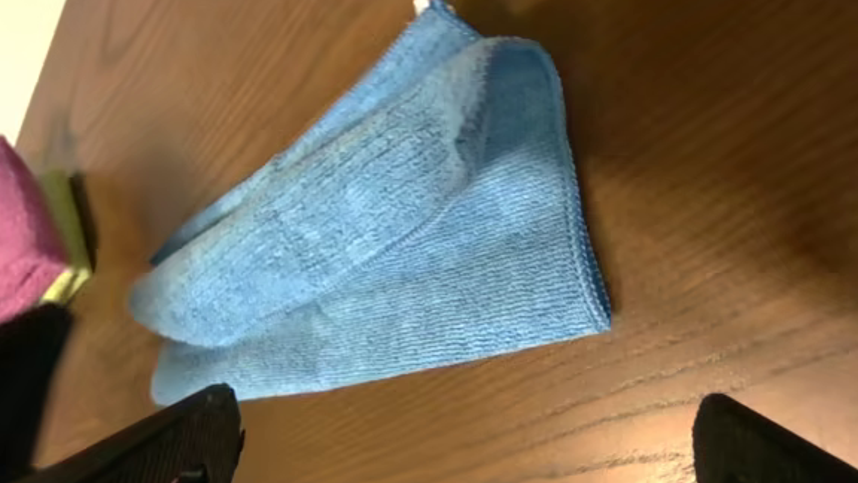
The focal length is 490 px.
Along the approach vector, what's the offset from the TCP to the blue cloth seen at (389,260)?
Options: 22.4 cm | 5.9 cm | 43.7 cm | 11.5 cm
11.5 cm

how far left or right do the fingers have to go to be in line with the blue cloth
Options: left 3.2 cm | right 3.2 cm
left 3.2 cm

